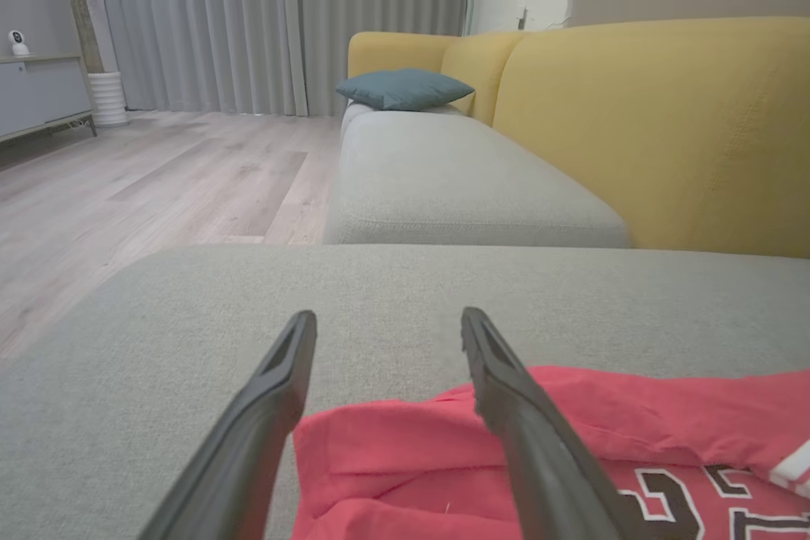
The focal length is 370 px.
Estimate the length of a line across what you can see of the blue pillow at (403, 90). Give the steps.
Real span ≈ 65.1 cm
Opposite edges: (335, 90), (474, 90)
Span in the image = 474 - 335 = 139 px
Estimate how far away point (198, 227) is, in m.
1.330
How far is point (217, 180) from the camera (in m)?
1.771
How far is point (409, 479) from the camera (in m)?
0.191
